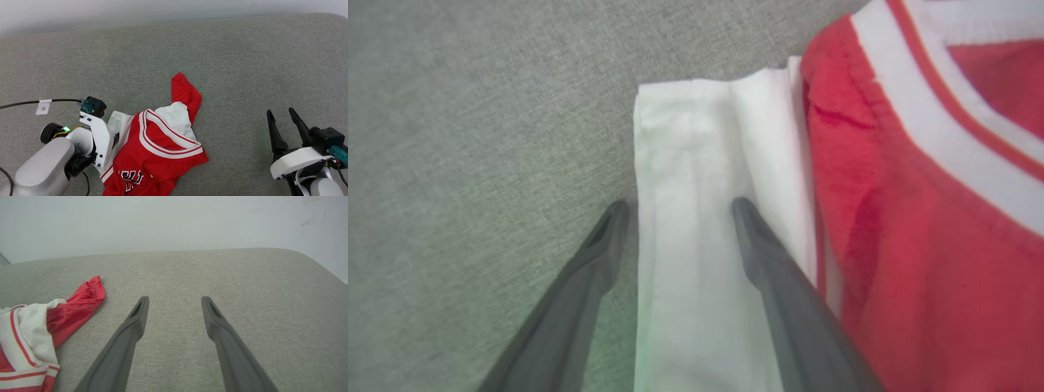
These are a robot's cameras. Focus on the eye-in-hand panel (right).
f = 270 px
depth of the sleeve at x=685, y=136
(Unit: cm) 10.1 centimeters
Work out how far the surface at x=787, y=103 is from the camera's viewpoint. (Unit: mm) 96 millimeters
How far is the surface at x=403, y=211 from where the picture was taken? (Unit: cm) 9.5 centimeters
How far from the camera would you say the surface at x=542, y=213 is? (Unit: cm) 9.8 centimeters
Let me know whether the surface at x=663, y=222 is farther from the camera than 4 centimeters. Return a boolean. true
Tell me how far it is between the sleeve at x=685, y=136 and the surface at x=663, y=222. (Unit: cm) 3.3 centimeters
